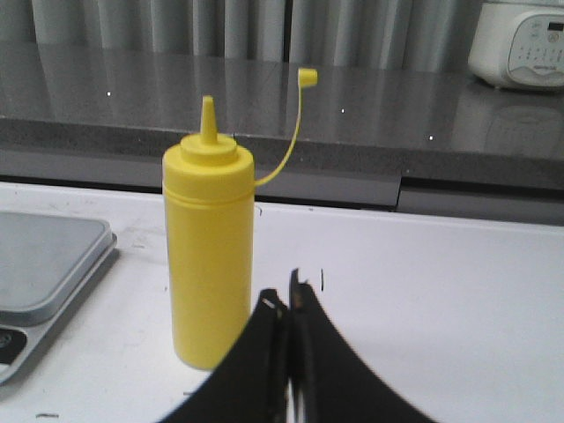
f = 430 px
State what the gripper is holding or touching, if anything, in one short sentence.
The gripper does not appear to be holding or touching anything.
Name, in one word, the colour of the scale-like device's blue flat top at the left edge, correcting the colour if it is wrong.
Grey
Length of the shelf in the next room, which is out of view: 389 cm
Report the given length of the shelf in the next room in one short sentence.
The shelf in the next room is 389 cm long.
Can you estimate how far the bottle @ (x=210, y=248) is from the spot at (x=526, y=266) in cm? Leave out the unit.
38.4
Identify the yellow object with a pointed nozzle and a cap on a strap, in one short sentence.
It is a plastic squeeze bottle.
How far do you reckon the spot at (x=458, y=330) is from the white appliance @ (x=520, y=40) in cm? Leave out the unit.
63.4
